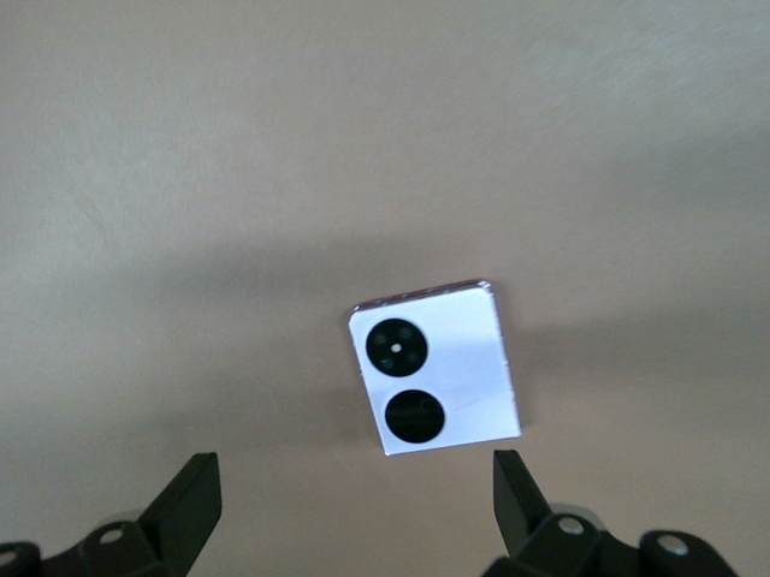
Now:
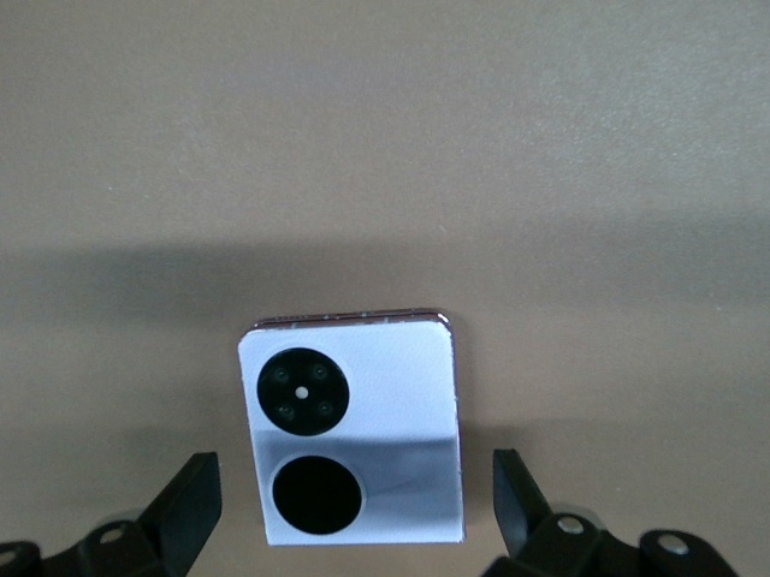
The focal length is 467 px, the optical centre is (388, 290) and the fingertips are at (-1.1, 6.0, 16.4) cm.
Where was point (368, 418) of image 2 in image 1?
[442, 359]
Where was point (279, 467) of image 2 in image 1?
[387, 400]
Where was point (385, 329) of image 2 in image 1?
[446, 298]
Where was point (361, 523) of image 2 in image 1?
[447, 432]
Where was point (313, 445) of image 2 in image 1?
[408, 382]
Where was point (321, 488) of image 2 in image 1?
[418, 411]
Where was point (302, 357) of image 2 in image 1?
[393, 324]
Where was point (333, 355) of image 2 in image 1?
[414, 320]
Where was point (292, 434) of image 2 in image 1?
[393, 377]
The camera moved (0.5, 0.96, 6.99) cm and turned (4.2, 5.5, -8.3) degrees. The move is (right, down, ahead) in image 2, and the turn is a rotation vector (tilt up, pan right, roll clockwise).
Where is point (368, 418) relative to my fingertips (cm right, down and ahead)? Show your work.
Match in image 1: (442, 359)
Lens distortion: small
Corrected for the turn = (442, 359) rotated by (-4.2, -5.5, 8.3) degrees = (384, 398)
Disparity in y = 398 − 418 = -20 px
Pixels from centre = 398 − 290 = 108 px
Depth = (focal length × move down − pixels from centre × move ahead) ÷ disparity = (467 × 0.96 − 108 × 6.99) ÷ (-20) = (448.32 − 754.92) ÷ (-20) = -306.6 ÷ (-20) = 15.3 cm
Right of the camera = (x − centre x) × depth ÷ focal length = (368 − 388) × 15.3 ÷ 467 = -0.7 cm
Down from the camera = (y − centre y) × depth ÷ focal length = (418 − 290) × 15.3 ÷ 467 = 4.2 cm
From the fingertips = (right, down, depth) − fingertips = (-0.7, 4.2, 15.3) − (-1.1, 6.0, 16.4) = (0.4, -1.8, -1.1) cm
Between the fingers? no
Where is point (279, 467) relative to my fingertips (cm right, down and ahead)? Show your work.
Match in image 1: (387, 400)
Lens distortion: small
Corrected for the turn = (387, 400) rotated by (-4.2, -5.5, 8.3) degrees = (323, 433)
Disparity in x = 323 − 279 = 44 px
Pixels from centre = 323 − 388 = -65 px
Depth = (focal length × move right − pixels from centre × move ahead) ÷ disparity = (467 × 0.5 − (-65) × 6.99) ÷ 44 = (233.5 − (-454.35)) ÷ 44 = 687.85 ÷ 44 = 15.6 cm
Right of the camera = (x − centre x) × depth ÷ focal length = (279 − 388) × 15.6 ÷ 467 = -3.6 cm
Down from the camera = (y − centre y) × depth ÷ focal length = (467 − 290) × 15.6 ÷ 467 = 5.9 cm
From the fingertips = (right, down, depth) − fingertips = (-3.6, 5.9, 15.6) − (-1.1, 6.0, 16.4) = (-2.5, -0.1, -0.8) cm
Between the fingers? maybe
